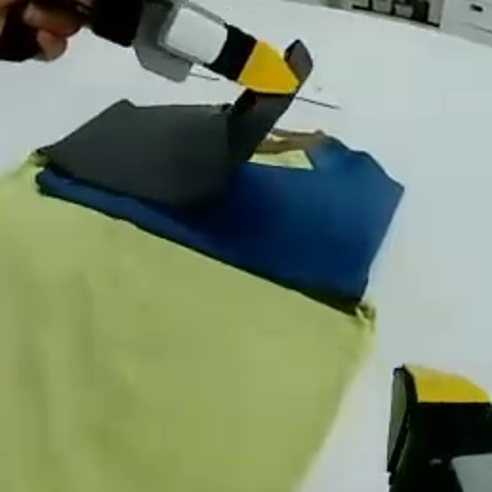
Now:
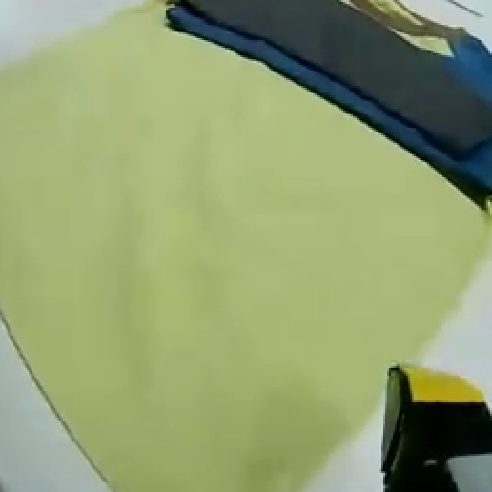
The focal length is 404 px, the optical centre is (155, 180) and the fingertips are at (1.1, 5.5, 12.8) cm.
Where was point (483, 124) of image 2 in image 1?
[345, 232]
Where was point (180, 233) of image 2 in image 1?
[80, 405]
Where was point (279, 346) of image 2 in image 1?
[184, 482]
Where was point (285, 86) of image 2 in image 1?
[152, 243]
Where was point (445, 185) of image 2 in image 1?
[310, 305]
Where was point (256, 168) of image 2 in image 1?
[135, 334]
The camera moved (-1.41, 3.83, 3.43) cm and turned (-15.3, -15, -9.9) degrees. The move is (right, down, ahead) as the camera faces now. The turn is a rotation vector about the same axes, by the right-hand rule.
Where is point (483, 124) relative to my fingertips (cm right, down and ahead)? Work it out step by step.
In image 1: (345, 232)
Lens distortion: too large to triangulate
Depth by eye ≈ 20.5 cm
Right of the camera ≈ 22.3 cm
Down from the camera ≈ -3.8 cm
From the fingertips = (right, down, depth) - fingertips = (22.3, -3.8, 20.5) - (1.1, 5.5, 12.8) = (21.2, -9.3, 7.7) cm
Is that point where the fingertips would close? no
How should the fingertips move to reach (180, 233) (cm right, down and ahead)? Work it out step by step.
In image 1: (80, 405)
Lens distortion: too large to triangulate
Depth by eye ≈ 19.8 cm
Right of the camera = (x - centre x) × depth / focal length = (180 - 155) × 19.8 / 404 = 1.2 cm
Down from the camera = (y - centre y) × depth / focal length = (233 - 180) × 19.8 / 404 = 2.6 cm
From the fingertips = (right, down, depth) - fingertips = (1.2, 2.6, 19.8) - (1.1, 5.5, 12.8) = (0.1, -2.9, 7.0) cm
Is that point where the fingertips would close? no
